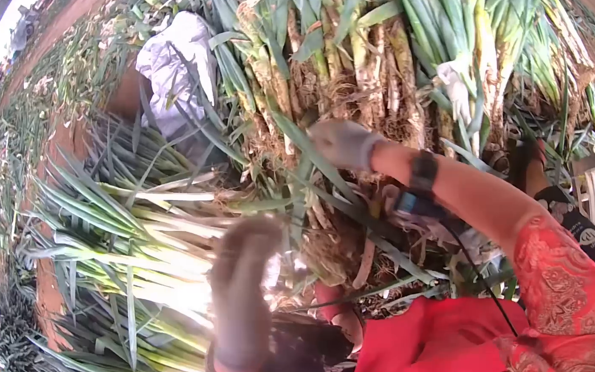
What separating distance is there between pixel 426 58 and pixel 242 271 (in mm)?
486

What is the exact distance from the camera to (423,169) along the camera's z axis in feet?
1.047

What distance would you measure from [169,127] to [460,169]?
913 millimetres

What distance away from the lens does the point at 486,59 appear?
0.427 m

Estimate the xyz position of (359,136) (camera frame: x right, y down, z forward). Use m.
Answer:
(0.095, -0.075, 0.386)

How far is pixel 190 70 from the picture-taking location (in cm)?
86.9

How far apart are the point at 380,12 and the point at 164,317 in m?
0.952

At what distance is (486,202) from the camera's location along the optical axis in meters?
0.268

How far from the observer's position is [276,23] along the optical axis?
554 mm

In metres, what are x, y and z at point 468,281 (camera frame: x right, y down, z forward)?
(0.445, 0.251, 0.543)

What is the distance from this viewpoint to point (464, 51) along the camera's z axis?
39.6 centimetres

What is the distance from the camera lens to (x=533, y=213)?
8.66 inches

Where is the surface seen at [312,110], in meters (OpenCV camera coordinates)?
(0.034, -0.174, 0.588)

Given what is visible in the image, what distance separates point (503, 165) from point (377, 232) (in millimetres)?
421

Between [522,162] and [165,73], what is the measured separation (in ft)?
4.322

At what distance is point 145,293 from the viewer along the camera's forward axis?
0.616 metres

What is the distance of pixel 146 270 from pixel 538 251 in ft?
2.694

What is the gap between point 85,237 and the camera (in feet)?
1.920
